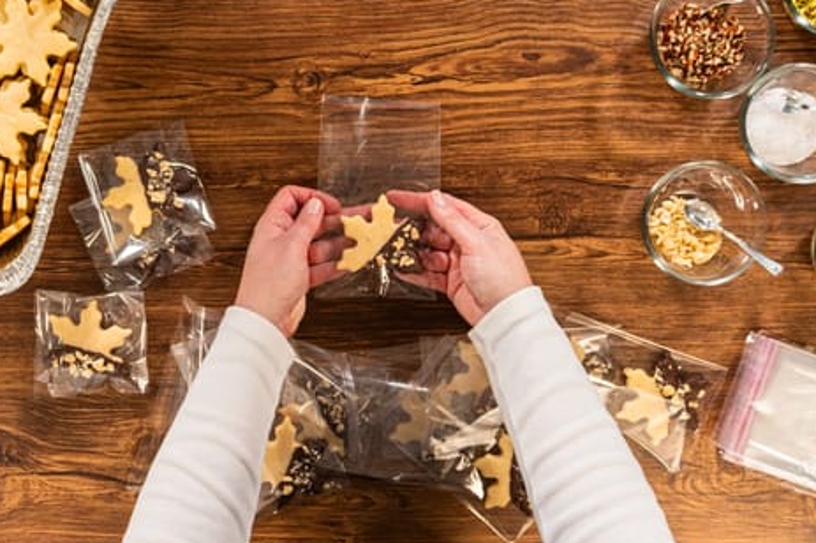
What's the 3D distance the surface at <700, 270> to the bowl of chopped nuts located at <711, 36>?
A: 18 cm
B: 4 cm
C: 11 cm
D: 7 cm
A: 18 cm
What's the 3D distance the glass bowl located at <742, 13> to the surface at <381, 448>?
A: 45 cm
B: 78 cm
A: 45 cm
What's the 3D distance the metal spoon located at <716, 224> to the surface at <36, 312>?
A: 117 cm
B: 54 cm
C: 253 cm
D: 549 cm
B: 54 cm
The metal spoon located at <716, 224> is how far from the camera?
A: 74 cm
B: 44 cm
A: 74 cm
Tell me the distance between the camera and the glass bowl located at <742, 13>.
A: 75 cm
B: 156 cm
A: 75 cm
Let me know the depth of the bowl of chopped nuts located at <711, 36>.
A: 47 cm
B: 116 cm
C: 30 cm
D: 74 cm
D: 74 cm
